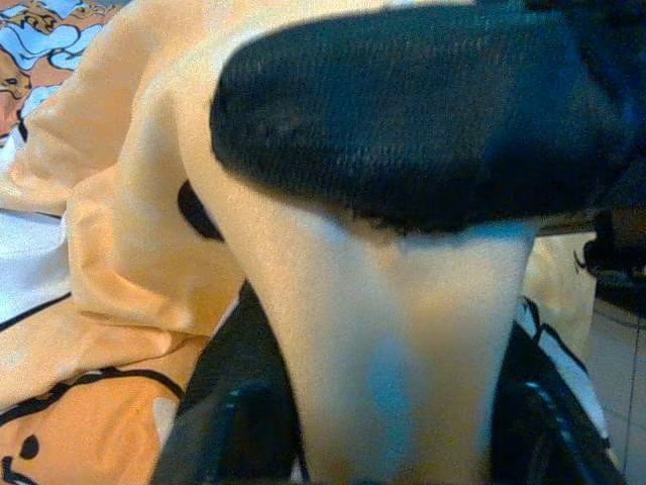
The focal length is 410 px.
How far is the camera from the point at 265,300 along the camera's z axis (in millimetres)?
60

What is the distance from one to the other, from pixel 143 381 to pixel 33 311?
0.079 meters

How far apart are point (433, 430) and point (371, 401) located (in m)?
0.011

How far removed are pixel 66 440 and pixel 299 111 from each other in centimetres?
21.2

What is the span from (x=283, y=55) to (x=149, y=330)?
20.2 centimetres

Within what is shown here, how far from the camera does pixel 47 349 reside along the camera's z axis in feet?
0.693

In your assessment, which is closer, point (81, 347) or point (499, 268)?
point (499, 268)

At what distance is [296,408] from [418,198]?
36 mm

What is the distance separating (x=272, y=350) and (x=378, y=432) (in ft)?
0.067

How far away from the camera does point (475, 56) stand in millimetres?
52

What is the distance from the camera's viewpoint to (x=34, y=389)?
0.653 feet

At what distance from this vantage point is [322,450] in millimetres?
64

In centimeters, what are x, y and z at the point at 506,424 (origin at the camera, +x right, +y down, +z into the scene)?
(2.6, 2.7, 6.0)

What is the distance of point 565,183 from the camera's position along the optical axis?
0.054 m

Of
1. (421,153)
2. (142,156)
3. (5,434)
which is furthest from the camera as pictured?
(5,434)

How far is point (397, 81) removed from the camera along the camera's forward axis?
5.3 cm

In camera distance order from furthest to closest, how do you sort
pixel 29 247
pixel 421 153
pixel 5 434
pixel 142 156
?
pixel 29 247, pixel 5 434, pixel 142 156, pixel 421 153

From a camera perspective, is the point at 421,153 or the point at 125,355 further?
the point at 125,355

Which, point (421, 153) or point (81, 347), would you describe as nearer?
point (421, 153)

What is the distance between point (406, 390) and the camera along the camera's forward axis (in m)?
0.060

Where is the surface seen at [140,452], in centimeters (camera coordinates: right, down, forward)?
(-8.6, 9.5, 18.5)

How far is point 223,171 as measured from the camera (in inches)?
2.29

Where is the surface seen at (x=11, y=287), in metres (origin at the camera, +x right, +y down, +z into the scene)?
(-0.181, 0.025, 0.231)
